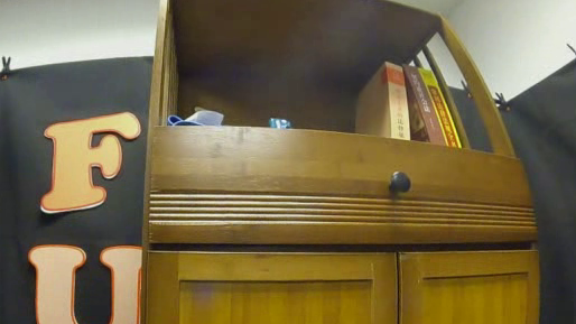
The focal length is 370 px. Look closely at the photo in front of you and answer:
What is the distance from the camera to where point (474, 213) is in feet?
1.54

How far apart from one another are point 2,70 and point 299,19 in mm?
1119

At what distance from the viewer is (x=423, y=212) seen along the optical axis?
0.44 metres

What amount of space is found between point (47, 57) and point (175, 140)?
3.835 feet

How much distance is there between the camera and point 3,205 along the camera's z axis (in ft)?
2.58

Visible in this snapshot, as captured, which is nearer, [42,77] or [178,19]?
[178,19]

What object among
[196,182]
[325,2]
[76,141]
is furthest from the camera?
[76,141]

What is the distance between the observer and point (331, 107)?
1.00 metres

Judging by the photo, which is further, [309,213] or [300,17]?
[300,17]

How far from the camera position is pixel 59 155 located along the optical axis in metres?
0.89

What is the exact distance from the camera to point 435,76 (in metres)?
0.82

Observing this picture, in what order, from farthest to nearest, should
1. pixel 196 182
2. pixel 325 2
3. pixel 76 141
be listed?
1. pixel 76 141
2. pixel 325 2
3. pixel 196 182

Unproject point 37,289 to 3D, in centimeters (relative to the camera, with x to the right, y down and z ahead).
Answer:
(-64.1, 36.0, 70.3)

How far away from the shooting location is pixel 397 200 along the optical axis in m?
0.44

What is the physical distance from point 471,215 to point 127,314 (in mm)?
802

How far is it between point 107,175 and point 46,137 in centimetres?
26.9

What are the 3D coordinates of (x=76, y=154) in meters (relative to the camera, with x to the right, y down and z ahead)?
(-0.596, -0.049, 0.906)

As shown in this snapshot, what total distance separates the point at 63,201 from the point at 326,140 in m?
0.76

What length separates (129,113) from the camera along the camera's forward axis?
1026 mm

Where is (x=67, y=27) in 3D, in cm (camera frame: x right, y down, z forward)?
(-89.0, -75.2, 129.4)

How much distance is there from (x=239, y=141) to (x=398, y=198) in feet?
0.69

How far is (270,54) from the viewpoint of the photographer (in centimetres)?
90.3
